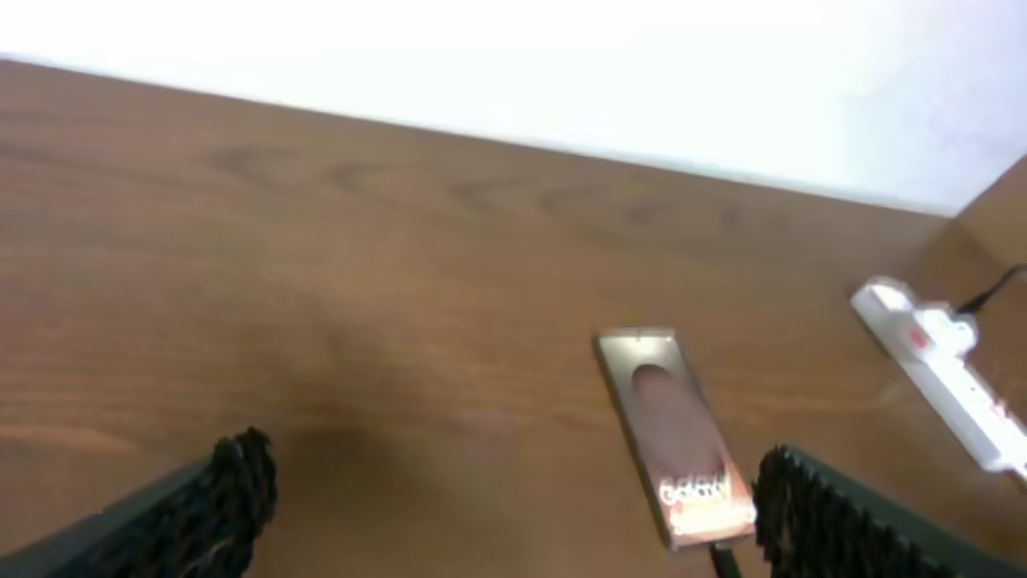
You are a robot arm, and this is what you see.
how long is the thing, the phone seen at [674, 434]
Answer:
0.167 m
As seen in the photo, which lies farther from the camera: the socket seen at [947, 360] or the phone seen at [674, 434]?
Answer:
the socket
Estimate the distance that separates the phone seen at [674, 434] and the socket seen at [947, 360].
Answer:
0.339 m
